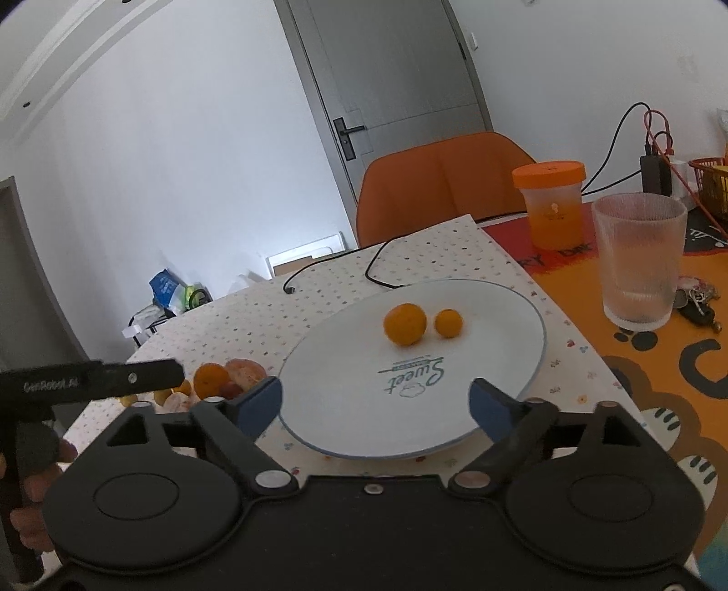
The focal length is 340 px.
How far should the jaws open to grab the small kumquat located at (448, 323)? roughly 26 millimetres
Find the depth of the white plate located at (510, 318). roughly 258 millimetres
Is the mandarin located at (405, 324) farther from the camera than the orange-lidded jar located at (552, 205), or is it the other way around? the orange-lidded jar
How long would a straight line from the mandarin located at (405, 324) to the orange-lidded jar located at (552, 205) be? roughly 259 millimetres
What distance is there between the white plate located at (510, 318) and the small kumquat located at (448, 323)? roughly 56 millimetres
